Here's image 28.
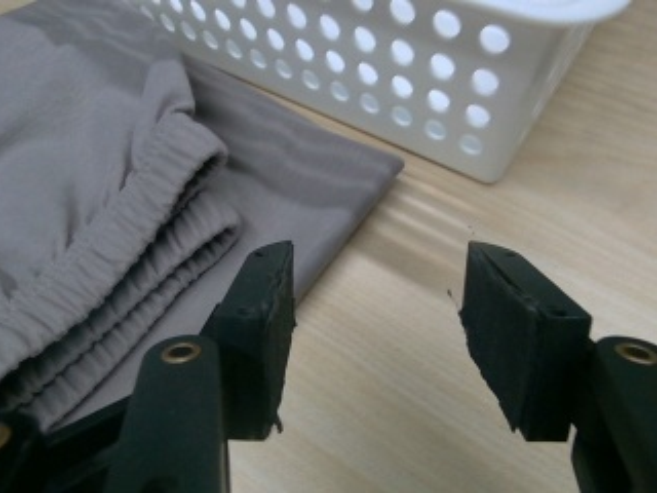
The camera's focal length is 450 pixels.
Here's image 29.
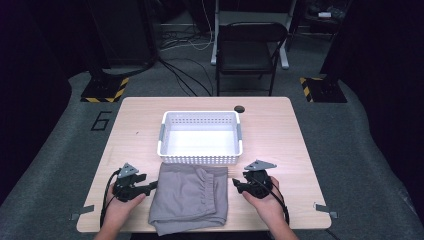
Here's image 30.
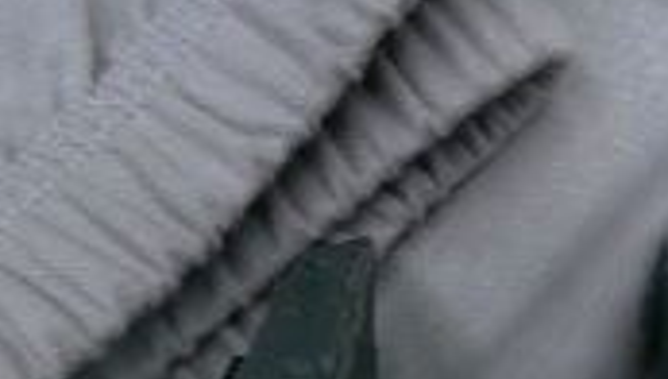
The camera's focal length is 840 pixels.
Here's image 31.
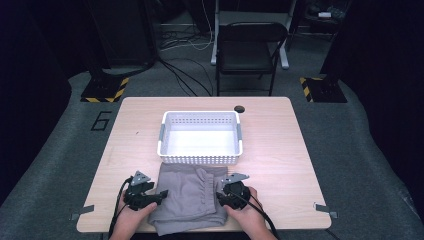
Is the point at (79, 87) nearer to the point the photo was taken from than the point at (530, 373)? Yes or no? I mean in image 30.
No.
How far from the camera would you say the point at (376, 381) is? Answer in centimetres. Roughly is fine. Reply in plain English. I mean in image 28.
I'd say 15 cm.
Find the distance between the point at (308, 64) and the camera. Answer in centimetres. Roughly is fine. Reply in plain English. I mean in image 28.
Around 19 cm.
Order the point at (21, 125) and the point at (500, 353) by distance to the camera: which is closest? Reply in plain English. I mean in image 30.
The nearer one is the point at (500, 353).
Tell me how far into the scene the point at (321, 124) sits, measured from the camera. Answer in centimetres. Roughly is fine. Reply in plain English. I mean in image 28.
21 cm.
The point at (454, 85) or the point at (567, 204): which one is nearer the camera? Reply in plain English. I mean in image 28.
The nearer one is the point at (454, 85).
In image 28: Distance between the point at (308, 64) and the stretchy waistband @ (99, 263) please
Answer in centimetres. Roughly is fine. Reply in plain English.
Best guess: 11 cm.
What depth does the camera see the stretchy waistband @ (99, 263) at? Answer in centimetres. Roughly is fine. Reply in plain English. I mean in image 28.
16 cm from the camera.
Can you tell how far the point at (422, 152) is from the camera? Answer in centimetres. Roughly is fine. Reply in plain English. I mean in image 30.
Approximately 11 cm.
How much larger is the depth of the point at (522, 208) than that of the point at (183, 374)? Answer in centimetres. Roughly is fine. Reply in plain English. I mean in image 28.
About 11 cm further away.
